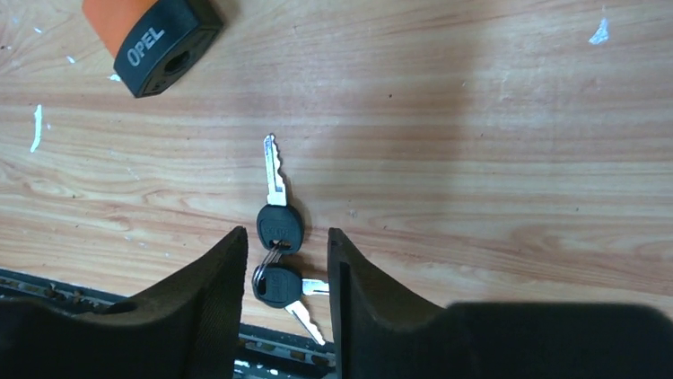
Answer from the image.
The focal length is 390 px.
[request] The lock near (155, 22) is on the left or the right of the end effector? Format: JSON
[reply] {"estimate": "left"}
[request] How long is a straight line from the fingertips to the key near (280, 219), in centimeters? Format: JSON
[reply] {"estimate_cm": 2.5}
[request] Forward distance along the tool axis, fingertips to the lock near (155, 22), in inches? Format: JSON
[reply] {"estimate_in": 2.0}
